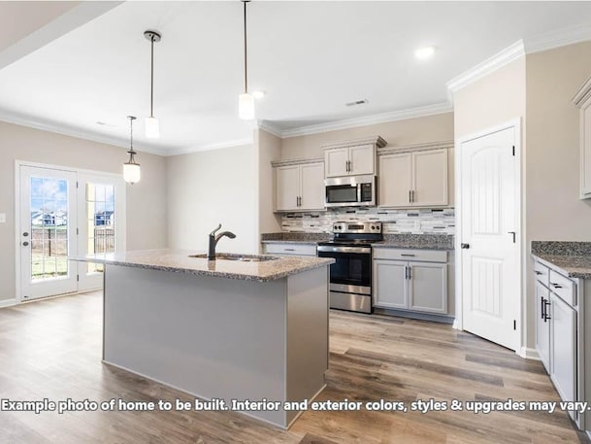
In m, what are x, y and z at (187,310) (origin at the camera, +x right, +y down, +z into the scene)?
(-0.74, 0.61, 2.20)

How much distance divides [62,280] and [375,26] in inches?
217

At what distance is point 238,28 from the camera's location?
2466mm

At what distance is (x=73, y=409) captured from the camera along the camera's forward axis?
6.60 ft

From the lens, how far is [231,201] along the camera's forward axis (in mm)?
5853

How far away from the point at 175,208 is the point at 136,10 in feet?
15.2

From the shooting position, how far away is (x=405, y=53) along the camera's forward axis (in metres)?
2.85

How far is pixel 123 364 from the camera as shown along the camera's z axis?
2.54 metres

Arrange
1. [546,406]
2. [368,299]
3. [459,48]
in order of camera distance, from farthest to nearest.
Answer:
[368,299]
[459,48]
[546,406]

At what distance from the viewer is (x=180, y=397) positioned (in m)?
2.14

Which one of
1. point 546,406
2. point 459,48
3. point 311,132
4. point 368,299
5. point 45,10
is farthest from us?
point 311,132

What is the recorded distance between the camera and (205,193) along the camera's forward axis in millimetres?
6147

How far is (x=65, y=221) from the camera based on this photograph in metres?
4.98

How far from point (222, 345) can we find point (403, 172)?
3133mm

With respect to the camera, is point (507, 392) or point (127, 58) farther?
point (127, 58)

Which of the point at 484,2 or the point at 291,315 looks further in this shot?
the point at 484,2

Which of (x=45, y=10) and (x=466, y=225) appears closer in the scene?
(x=45, y=10)

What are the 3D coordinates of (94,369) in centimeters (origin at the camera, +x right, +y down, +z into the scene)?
(-160, 117, 254)

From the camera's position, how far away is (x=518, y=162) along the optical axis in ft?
8.92

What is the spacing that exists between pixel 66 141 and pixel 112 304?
3684 mm

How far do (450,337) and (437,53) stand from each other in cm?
269

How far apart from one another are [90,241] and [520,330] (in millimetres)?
5934

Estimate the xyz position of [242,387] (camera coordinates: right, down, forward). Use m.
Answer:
(-0.33, 1.03, 1.98)
